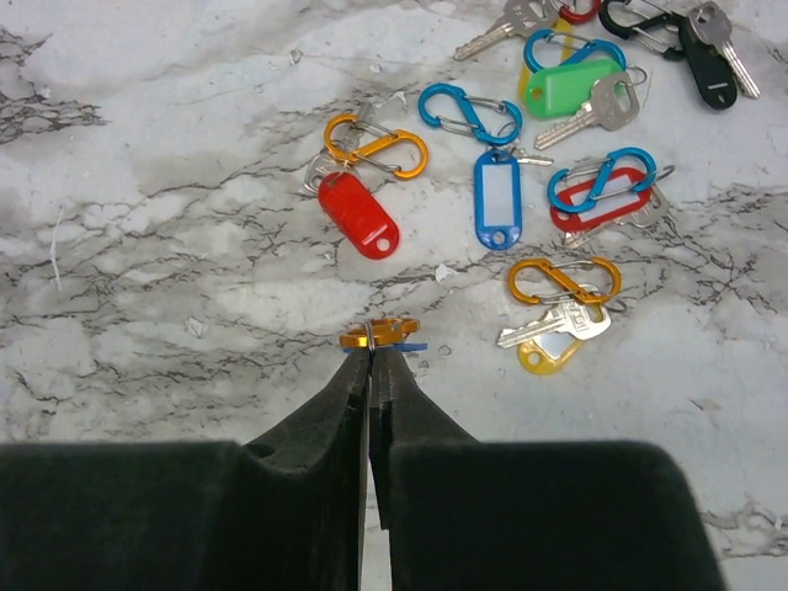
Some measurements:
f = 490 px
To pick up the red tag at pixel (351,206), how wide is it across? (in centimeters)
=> 2.2cm
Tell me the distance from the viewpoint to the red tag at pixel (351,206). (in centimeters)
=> 23.3cm
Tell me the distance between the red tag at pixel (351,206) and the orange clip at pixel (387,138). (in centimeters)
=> 3.7cm
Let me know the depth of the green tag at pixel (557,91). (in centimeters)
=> 22.9cm
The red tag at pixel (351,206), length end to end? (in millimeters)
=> 48mm
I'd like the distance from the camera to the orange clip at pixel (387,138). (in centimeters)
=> 23.2cm
